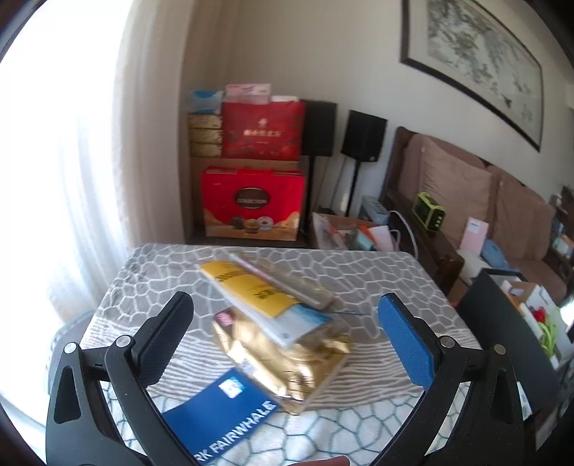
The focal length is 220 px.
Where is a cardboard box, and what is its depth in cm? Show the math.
Pixel: (246, 203)
Endpoints: (203, 201), (301, 205)
Apparent size = √((301 - 203)² + (205 - 201)²) = 98 px
Real size ≈ 32.5 cm
Distance = focal length · real size / apparent size = 220 · 32.5 / 98 = 73.0 cm
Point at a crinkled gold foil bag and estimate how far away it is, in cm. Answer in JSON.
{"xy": [293, 374], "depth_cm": 17.1}
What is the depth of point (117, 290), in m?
0.276
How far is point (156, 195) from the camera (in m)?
0.532
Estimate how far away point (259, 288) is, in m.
0.263
